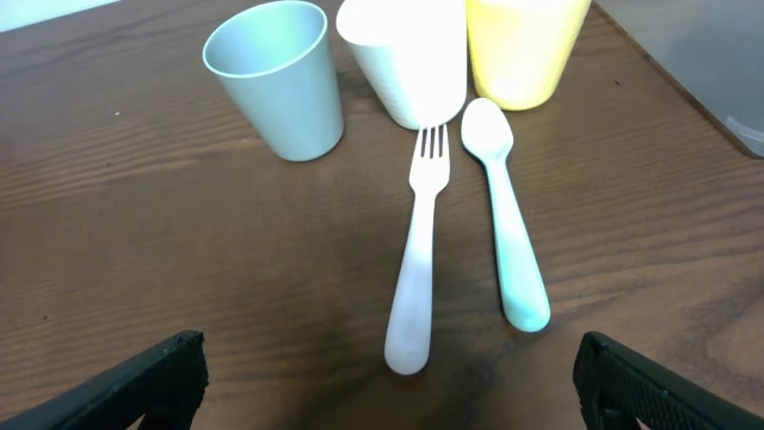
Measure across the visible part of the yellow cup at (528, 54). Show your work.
Real size ≈ 6.0 cm
Edge pixels: (470, 54), (568, 54)
Apparent size = 568 - 470 = 98 px
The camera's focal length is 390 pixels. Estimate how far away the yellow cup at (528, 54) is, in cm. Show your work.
Depth = focal length · real size / apparent size = 390 · 6.0 / 98 = 23.9 cm
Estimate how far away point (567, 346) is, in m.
0.184
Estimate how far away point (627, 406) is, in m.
0.072
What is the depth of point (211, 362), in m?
0.207
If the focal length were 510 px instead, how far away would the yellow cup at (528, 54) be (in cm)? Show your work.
Depth = focal length · real size / apparent size = 510 · 6.0 / 98 = 31.2 cm
